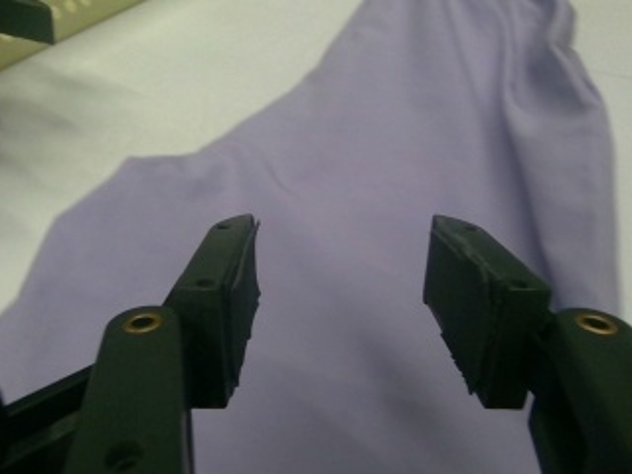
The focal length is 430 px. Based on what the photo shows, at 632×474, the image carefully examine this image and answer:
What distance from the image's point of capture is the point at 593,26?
0.320 metres

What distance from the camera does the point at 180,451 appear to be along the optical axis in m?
0.046

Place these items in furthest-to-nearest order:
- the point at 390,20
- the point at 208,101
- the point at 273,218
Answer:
1. the point at 390,20
2. the point at 208,101
3. the point at 273,218

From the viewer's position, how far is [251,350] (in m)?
0.164

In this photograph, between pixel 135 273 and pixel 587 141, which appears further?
pixel 587 141

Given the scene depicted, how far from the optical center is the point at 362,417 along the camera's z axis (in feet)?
0.479

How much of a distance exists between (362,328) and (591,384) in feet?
0.369

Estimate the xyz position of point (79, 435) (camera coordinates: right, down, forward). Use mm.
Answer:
(-27, 23, 48)

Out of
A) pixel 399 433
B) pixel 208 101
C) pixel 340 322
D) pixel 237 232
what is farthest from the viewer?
pixel 208 101

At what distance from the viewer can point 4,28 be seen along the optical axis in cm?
26.0

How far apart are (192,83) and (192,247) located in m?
0.154

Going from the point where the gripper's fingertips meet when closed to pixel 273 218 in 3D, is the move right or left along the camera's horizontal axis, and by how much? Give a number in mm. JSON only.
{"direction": "left", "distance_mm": 27}

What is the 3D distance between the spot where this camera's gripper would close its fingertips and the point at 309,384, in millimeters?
63

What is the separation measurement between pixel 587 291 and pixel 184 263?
170 mm

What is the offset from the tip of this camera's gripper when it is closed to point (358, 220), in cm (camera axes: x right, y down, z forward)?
(1.4, -1.4, 9.2)

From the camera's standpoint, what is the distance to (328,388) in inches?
6.03

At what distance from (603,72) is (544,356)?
0.285 meters

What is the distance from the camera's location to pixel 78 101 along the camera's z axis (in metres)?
0.294

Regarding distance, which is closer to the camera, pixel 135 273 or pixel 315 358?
pixel 315 358

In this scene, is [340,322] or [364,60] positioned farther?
[364,60]

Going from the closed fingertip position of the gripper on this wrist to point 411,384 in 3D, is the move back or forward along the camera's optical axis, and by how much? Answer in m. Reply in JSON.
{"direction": "forward", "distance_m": 0.040}

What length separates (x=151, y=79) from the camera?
0.308 metres

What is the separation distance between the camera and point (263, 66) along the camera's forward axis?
31.0 centimetres

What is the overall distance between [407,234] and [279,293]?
0.065 m

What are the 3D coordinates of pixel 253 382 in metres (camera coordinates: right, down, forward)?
(-0.023, 0.053, 0.156)

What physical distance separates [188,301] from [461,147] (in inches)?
7.94

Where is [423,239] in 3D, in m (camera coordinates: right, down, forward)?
(0.048, 0.001, 0.195)
